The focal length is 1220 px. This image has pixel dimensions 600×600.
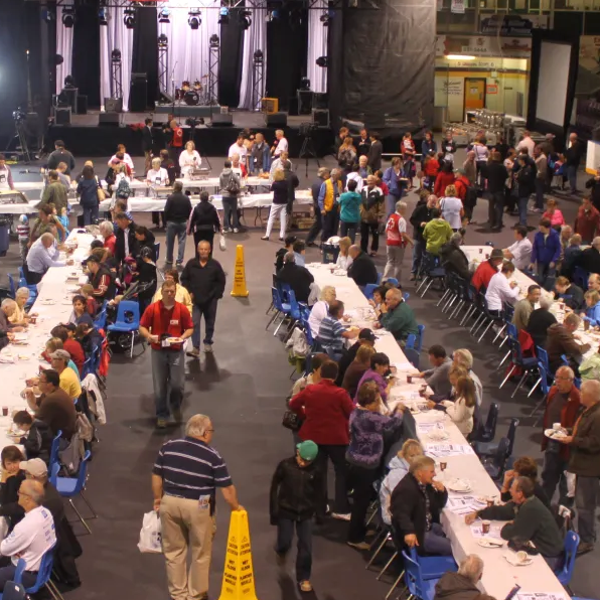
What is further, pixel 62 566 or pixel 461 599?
pixel 62 566

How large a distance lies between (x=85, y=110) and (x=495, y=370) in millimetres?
20627

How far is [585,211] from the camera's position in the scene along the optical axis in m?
18.0

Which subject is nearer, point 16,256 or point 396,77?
point 16,256

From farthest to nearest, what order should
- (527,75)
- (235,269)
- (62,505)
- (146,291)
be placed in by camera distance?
1. (527,75)
2. (235,269)
3. (146,291)
4. (62,505)

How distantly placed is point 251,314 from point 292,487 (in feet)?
24.5

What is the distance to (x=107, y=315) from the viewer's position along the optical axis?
45.6ft

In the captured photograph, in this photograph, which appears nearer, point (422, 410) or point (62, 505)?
point (62, 505)

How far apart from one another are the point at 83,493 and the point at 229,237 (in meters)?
10.7

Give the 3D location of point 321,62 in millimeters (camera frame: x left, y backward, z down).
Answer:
(-550, -31186, -6057)

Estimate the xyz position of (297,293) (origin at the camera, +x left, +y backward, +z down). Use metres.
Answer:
(0.03, -14.02, -0.08)

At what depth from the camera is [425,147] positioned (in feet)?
87.2

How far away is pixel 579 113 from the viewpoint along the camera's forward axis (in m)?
33.2

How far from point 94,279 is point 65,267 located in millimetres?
1401

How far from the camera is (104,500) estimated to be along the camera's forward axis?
10328mm

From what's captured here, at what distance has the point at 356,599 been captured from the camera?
891 cm

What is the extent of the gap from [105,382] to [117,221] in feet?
10.0

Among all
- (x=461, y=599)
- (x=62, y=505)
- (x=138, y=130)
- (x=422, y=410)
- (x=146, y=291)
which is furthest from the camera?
(x=138, y=130)

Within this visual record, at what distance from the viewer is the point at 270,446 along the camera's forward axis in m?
11.6

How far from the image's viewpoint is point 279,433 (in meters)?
11.9

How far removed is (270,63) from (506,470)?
24.6 metres

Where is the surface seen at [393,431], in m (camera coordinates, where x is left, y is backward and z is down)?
(-0.72, -9.54, 1.02)

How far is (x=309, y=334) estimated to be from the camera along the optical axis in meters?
12.9
